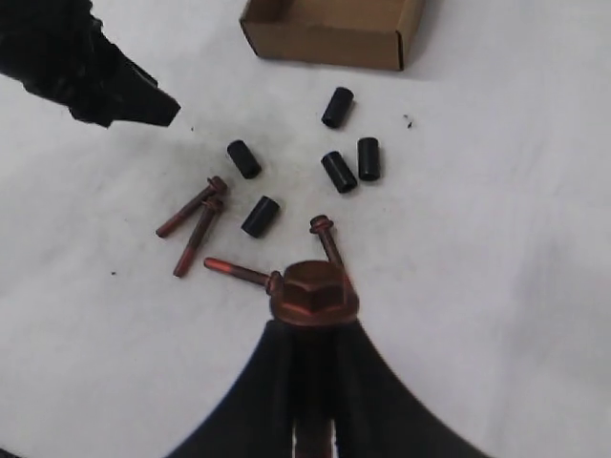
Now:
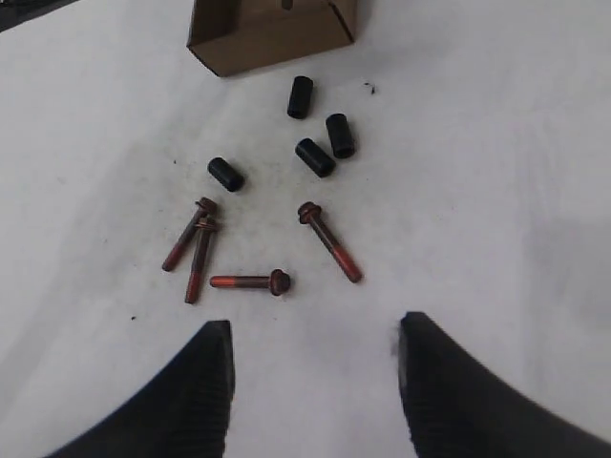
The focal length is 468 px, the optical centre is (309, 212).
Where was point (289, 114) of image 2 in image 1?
[323, 120]
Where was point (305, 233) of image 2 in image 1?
[310, 241]
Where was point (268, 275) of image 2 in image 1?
[266, 273]
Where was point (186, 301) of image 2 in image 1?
[174, 273]
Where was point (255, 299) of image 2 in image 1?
[246, 291]
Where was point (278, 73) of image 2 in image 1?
[319, 74]
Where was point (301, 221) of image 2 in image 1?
[310, 231]
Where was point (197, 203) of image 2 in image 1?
[208, 180]
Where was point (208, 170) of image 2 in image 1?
[227, 150]
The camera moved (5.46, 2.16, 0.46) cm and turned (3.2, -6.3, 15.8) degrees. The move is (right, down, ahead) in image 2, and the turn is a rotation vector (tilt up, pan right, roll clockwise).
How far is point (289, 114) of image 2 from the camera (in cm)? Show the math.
In image 1: (323, 120)
Lens distortion: small
Without the rotation = (323, 120) rotated by (-3.2, 6.3, -15.8) degrees = (352, 139)
Parallax in x = 352 - 289 = 63 px
Pixels from centre = 352 - 309 = 43 px
Depth = (focal length * move right - pixels from centre * move ahead) / parallax = (468 * 5.46 - 43 * 0.46) / 63 = (2555.28 - 19.78) / 63 = 2535.5 / 63 = 40.2 cm
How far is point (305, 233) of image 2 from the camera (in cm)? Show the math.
In image 1: (310, 241)
Lens distortion: small
Without the rotation = (310, 241) rotated by (-3.2, 6.3, -15.8) degrees = (373, 259)
Parallax in x = 373 - 305 = 68 px
Pixels from centre = 373 - 309 = 64 px
Depth = (focal length * move right - pixels from centre * move ahead) / parallax = (468 * 5.46 - 64 * 0.46) / 68 = (2555.28 - 29.44) / 68 = 2525.84 / 68 = 37.1 cm
